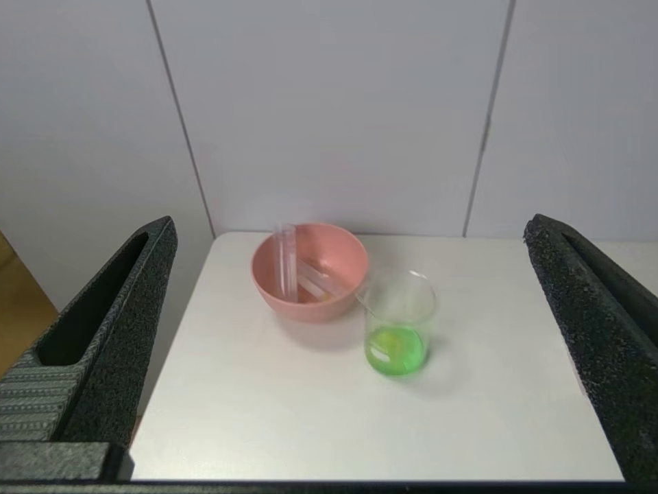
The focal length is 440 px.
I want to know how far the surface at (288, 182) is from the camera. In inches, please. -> 25.6 inches
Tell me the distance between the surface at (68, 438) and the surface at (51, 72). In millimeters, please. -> 623 millimeters
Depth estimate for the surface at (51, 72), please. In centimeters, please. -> 54.3 centimeters
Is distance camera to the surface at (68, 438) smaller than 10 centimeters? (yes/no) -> yes
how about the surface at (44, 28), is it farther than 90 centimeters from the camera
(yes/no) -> no
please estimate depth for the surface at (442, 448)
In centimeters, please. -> 46.6 centimeters
